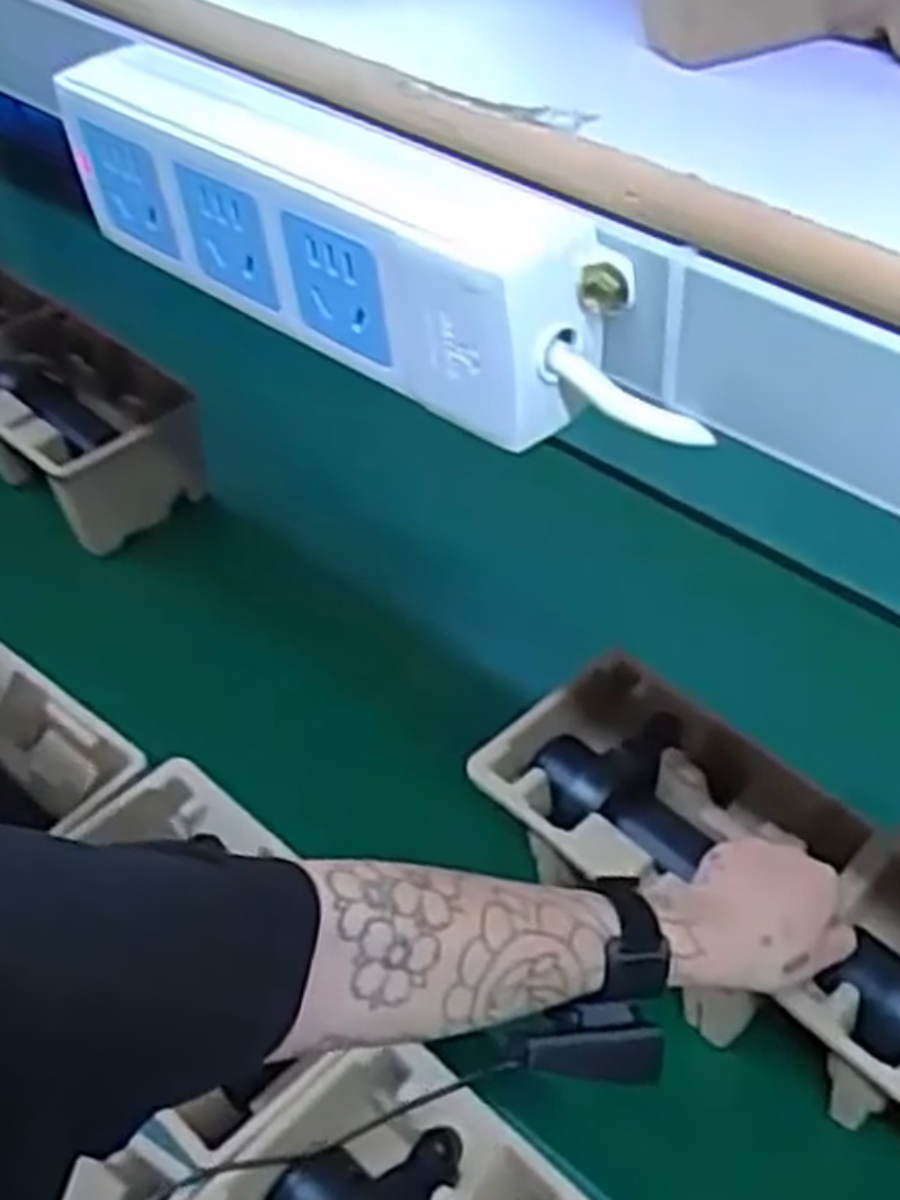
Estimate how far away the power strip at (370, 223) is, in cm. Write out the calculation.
Endpoints: (53, 87), (601, 359)
Real span ≈ 15.5 cm
Span in the image = √((601 − 53)² + (359 − 87)²) = 612 px
Focal length ≈ 1230 px
Depth = focal length × real span / span in the image = 1230 × 15.5 / 612 = 31.2 cm
